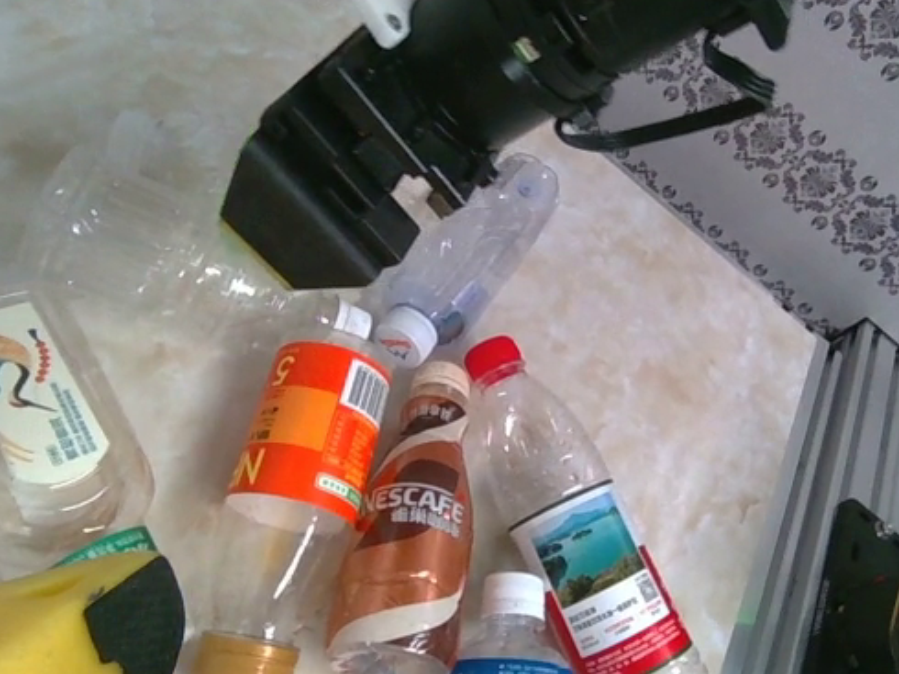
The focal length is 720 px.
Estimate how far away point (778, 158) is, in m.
0.636
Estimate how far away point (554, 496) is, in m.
0.371
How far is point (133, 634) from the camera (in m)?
0.085
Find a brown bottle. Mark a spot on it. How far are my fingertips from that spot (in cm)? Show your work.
Where the fingertips would meet: at (537, 594), depth ≈ 9.4 cm
Brown bottle: at (393, 623), depth ≈ 29.4 cm
Forward = object depth - fingertip depth = 29.4 - 9.4 = 20.0 cm
Right of the fingertips ≈ -5.7 cm
Down from the fingertips ≈ 8.5 cm
Total distance = √(forward² + right² + down²) = √(20.0² + (-5.7)² + 8.5²) = 22.5 cm
